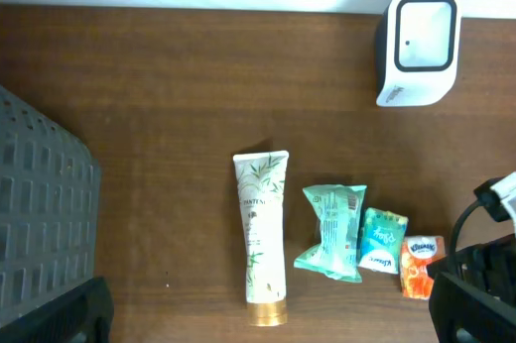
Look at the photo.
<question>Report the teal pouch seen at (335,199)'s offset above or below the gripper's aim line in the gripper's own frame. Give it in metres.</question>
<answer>down 0.127 m</answer>
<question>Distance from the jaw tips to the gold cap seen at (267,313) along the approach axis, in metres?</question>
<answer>about 0.199 m</answer>
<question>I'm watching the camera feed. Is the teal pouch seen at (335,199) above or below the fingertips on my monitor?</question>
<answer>above</answer>
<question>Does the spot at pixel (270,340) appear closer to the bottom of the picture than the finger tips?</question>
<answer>yes</answer>
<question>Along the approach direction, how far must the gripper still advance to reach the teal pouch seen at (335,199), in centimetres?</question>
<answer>about 27.7 cm</answer>
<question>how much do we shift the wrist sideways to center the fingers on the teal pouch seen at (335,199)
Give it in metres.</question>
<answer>right 0.077 m</answer>
